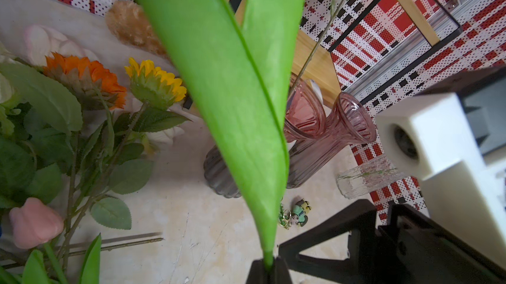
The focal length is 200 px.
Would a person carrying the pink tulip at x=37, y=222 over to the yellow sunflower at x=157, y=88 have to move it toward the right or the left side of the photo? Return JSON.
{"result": "right"}

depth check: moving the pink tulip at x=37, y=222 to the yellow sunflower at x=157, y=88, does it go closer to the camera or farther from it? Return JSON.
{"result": "farther"}

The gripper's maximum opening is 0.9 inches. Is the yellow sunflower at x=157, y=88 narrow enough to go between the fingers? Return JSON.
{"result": false}

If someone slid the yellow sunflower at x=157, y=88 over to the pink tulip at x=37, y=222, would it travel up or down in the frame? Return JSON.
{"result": "down"}

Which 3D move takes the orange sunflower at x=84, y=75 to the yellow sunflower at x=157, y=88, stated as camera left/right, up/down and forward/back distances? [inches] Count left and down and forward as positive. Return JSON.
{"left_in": -2.8, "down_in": 0.1, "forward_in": 1.6}

